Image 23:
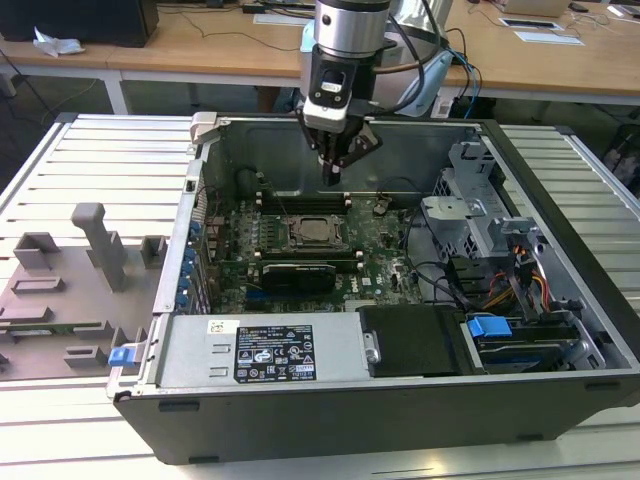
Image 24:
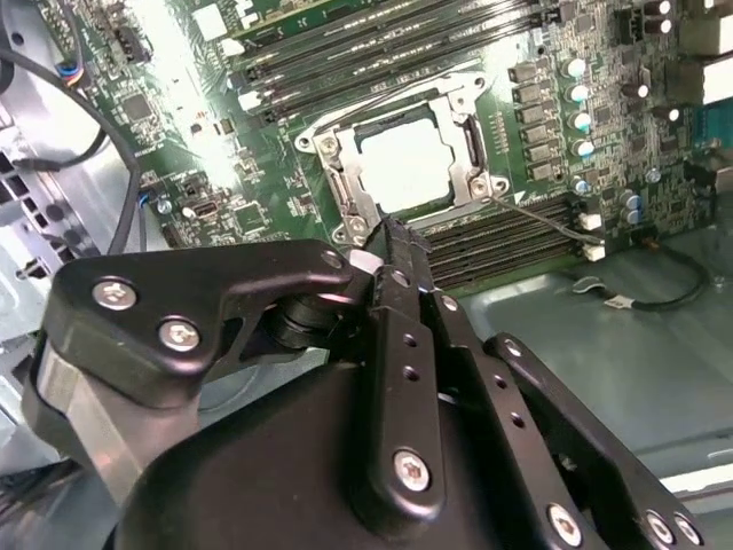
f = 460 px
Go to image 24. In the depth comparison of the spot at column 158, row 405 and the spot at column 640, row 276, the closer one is the spot at column 158, row 405.
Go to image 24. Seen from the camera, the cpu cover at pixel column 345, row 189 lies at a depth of 0.24 m.
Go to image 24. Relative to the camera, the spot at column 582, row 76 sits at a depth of 0.22 m.
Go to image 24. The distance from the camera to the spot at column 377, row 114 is 0.23 m.
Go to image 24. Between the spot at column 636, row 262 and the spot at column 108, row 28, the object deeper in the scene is the spot at column 636, row 262.
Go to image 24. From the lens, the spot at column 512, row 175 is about 0.25 m away.
